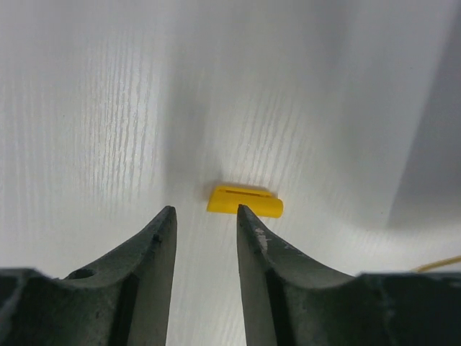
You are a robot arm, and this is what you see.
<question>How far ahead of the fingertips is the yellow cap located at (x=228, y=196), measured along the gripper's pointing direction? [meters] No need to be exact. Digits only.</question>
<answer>0.02</answer>
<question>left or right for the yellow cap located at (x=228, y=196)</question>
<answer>right</answer>
